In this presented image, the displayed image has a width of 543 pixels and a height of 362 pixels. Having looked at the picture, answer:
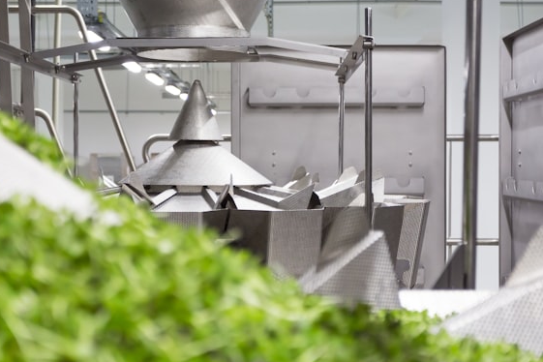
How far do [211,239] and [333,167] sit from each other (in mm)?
4061

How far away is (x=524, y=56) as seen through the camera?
5226 millimetres

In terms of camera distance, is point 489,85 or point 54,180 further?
point 489,85

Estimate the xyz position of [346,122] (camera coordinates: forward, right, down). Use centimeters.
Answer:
(502, 42, -33)

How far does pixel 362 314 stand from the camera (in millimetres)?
976

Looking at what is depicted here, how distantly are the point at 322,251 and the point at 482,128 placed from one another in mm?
8184

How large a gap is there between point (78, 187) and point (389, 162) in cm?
394

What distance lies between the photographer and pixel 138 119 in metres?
18.6

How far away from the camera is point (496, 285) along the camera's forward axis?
21.7 ft

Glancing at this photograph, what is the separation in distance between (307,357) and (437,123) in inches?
172

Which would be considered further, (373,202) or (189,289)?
(373,202)

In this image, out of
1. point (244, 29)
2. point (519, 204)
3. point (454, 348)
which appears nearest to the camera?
point (454, 348)

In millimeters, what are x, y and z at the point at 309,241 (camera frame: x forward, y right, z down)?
(1785, 76, 123)

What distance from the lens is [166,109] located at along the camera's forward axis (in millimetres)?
18256

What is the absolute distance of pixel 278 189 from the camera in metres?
2.95

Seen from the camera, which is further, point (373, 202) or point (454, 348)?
point (373, 202)

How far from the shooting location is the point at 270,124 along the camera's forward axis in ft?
16.5

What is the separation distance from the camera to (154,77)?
10679mm

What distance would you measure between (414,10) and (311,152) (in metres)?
9.20

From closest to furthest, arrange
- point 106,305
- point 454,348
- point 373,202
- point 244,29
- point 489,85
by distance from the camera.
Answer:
point 106,305, point 454,348, point 373,202, point 244,29, point 489,85

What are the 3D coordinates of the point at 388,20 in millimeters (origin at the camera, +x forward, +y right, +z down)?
(14017, 1828, -2511)

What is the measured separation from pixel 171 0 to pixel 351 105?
262 cm

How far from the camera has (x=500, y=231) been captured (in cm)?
562
